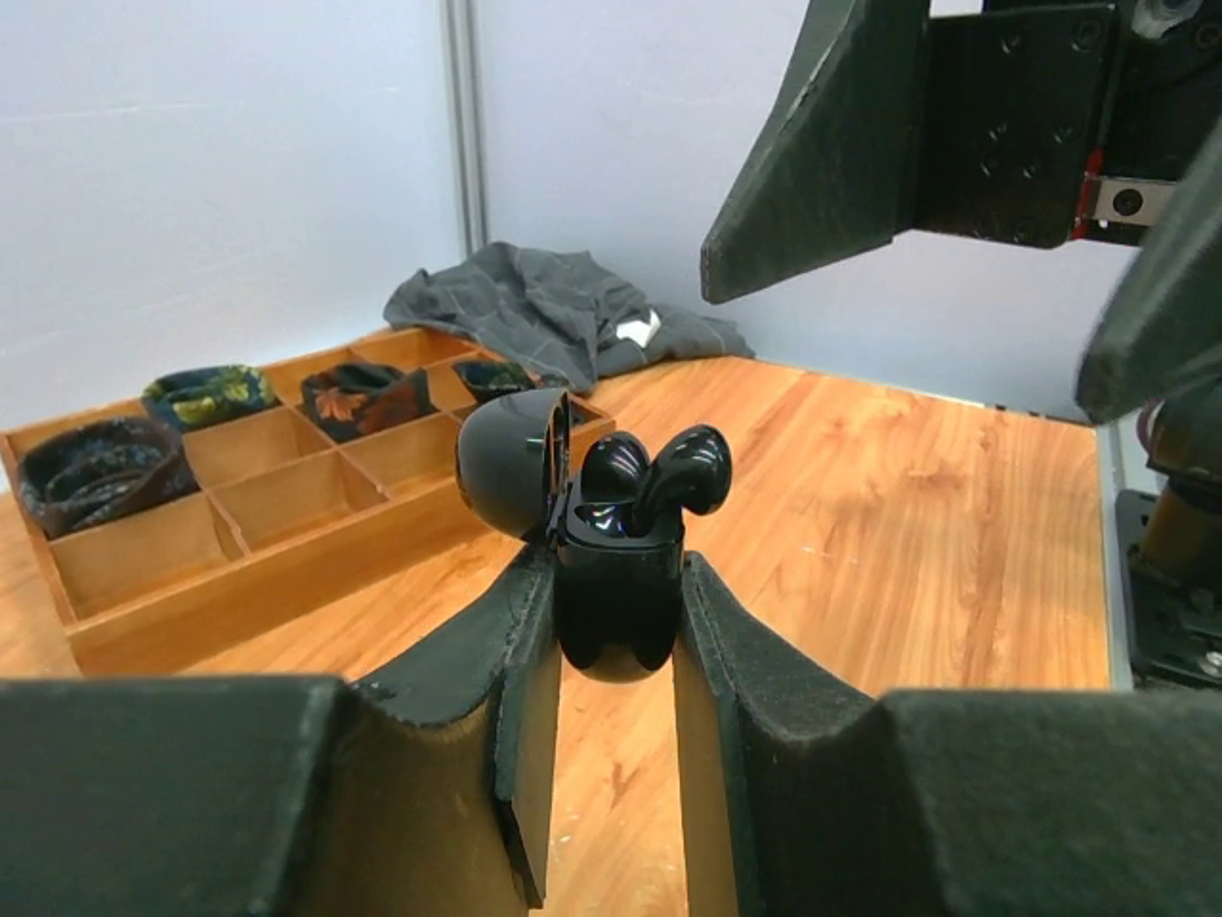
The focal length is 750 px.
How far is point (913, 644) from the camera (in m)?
0.416
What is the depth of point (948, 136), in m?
0.181
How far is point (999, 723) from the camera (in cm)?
3.3
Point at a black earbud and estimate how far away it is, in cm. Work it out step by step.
Location: (690, 476)
Edge pixels: (639, 488), (731, 461)
Apparent size = √((731 - 639)² + (488 - 461)²) = 96 px
Real size ≈ 1.6 cm
Distance = focal length × real size / apparent size = 750 × 1.6 / 96 = 12.5 cm
